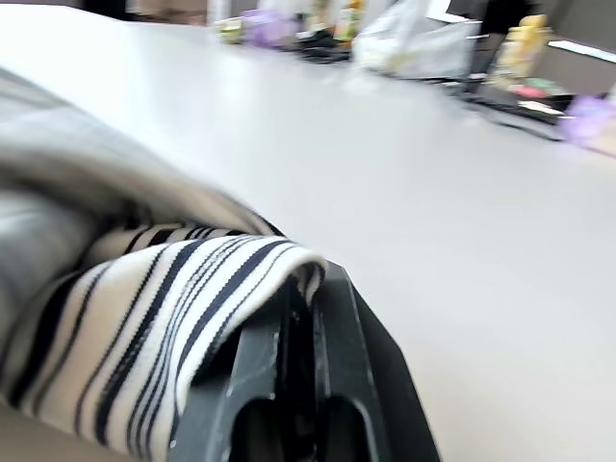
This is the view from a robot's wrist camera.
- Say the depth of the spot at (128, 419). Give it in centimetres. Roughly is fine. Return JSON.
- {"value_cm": 7}
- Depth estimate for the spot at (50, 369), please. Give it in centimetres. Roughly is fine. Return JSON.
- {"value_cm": 7}
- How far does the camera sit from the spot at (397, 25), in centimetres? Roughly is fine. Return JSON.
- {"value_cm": 65}
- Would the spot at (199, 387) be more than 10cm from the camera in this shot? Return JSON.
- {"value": false}
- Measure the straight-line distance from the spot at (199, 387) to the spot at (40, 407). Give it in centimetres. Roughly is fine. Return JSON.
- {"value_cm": 5}
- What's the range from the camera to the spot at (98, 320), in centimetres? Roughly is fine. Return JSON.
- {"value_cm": 7}
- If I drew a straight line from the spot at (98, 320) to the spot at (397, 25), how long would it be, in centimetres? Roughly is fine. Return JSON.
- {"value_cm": 81}
